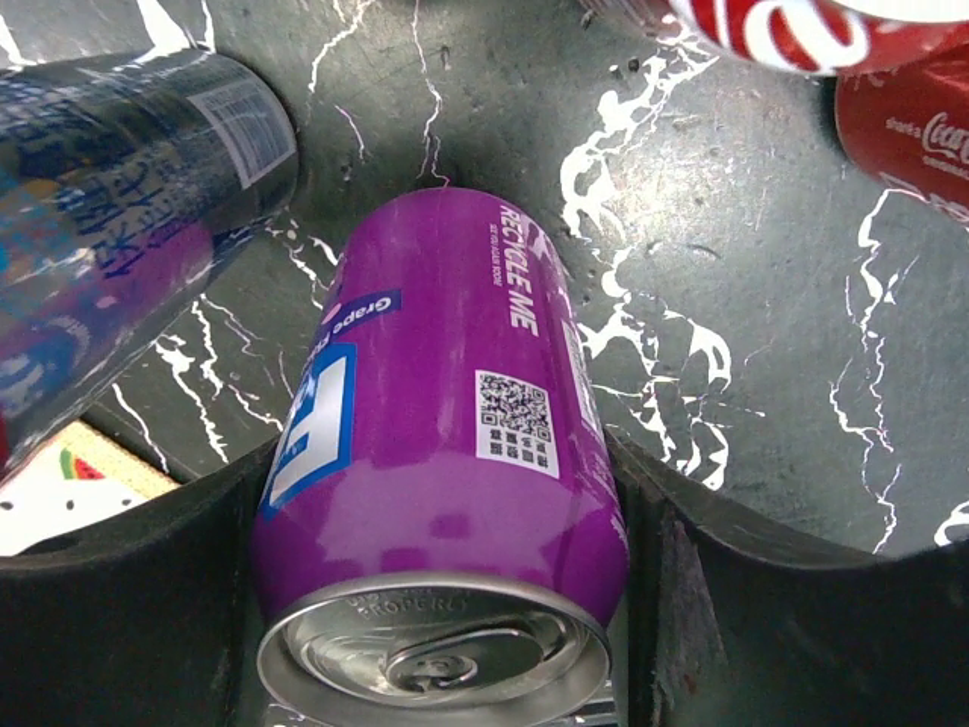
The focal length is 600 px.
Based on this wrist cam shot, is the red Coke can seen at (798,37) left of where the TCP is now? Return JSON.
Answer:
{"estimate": false}
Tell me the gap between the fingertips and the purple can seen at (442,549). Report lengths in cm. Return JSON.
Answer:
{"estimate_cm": 7.1}
